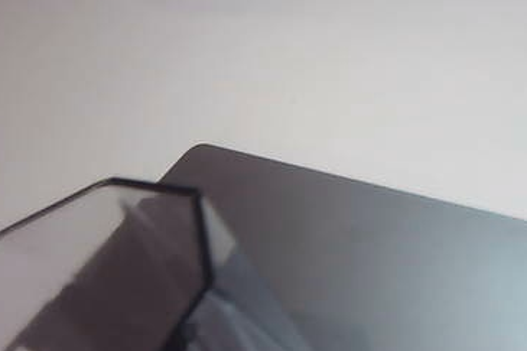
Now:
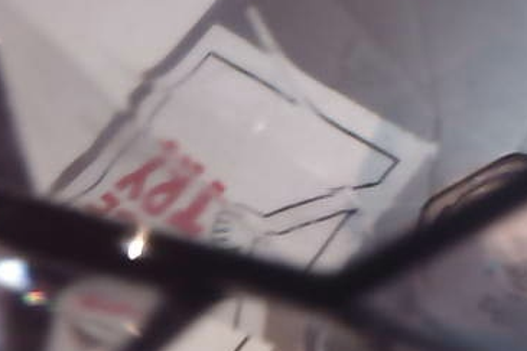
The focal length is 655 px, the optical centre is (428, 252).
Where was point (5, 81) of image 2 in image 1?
out of view
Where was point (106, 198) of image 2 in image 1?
out of view
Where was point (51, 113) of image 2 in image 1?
out of view
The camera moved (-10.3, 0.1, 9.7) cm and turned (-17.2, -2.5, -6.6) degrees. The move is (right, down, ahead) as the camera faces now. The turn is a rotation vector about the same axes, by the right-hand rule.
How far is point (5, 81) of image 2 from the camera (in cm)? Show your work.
Match in image 1: out of view, so can't triangulate
Estimated depth ≈ 25.2 cm
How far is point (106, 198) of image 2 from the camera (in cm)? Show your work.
Match in image 1: out of view, so can't triangulate
Estimated depth ≈ 18.9 cm
